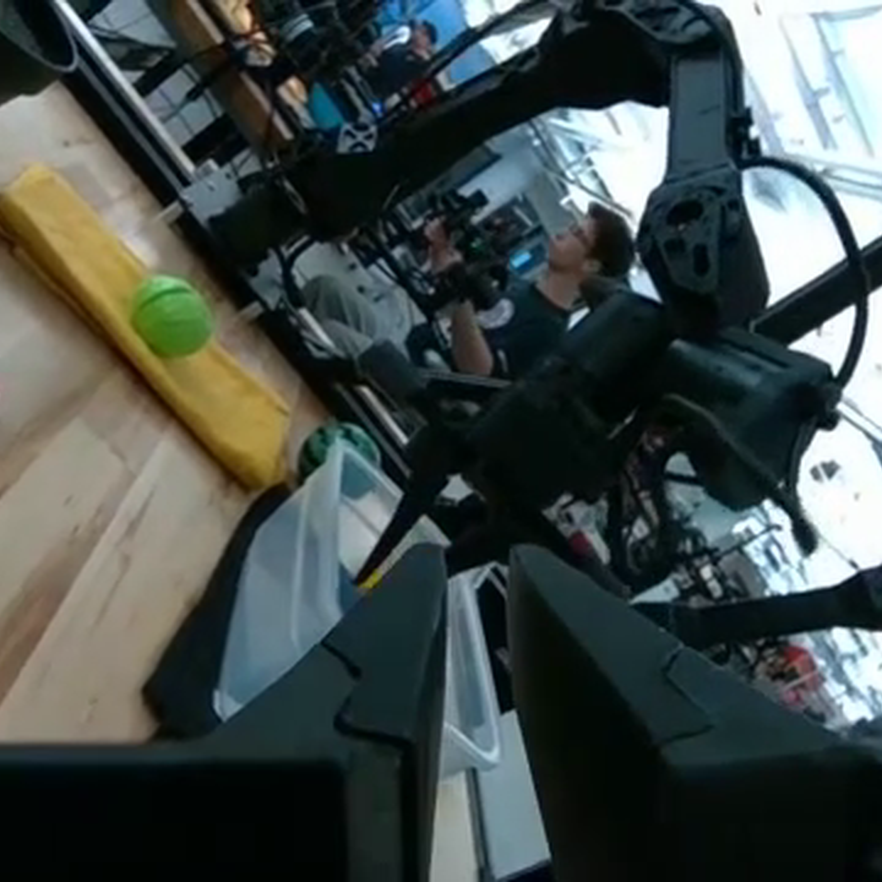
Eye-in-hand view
- Would it be wrong to say the gripper is to the left of the green ball at column 170, row 317 in the wrist camera image?
- Yes
- Which side edge, left or right, would the green ball at column 170, row 317 leave the frame through if it took the shortest horizontal path out?
- Left
